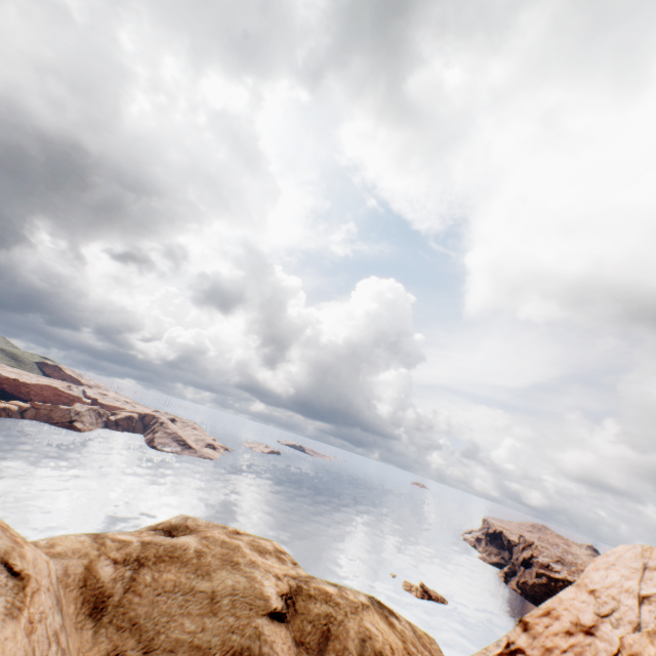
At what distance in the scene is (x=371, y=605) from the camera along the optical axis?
454cm

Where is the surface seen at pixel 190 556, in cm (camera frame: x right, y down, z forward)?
(-199, 329, 474)

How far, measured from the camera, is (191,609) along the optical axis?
3.91m

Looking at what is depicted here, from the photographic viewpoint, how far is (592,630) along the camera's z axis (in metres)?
43.6

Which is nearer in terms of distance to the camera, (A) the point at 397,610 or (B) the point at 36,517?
(B) the point at 36,517

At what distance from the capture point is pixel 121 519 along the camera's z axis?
68000mm

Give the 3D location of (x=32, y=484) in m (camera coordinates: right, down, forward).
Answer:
(-64.18, 33.93, 71.19)

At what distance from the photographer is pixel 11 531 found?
323 cm

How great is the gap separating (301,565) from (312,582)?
83.5 metres

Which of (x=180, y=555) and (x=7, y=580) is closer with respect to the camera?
(x=7, y=580)

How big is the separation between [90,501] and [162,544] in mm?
89879

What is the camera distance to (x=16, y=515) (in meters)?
57.9

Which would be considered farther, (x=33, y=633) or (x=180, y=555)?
(x=180, y=555)

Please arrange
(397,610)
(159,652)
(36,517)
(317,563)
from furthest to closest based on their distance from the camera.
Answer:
(317,563), (397,610), (36,517), (159,652)

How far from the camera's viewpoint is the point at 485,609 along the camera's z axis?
259 feet

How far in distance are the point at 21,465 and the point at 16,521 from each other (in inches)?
1215

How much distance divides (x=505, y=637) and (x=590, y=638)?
12715 mm

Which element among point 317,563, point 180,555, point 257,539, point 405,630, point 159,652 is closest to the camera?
point 159,652

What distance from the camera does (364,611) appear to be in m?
4.38

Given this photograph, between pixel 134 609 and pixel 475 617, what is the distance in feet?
323

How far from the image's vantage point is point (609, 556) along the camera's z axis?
161 ft

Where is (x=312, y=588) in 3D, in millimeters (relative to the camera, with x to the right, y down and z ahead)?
(-222, 3644, 4582)

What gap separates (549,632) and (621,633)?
34.0 ft
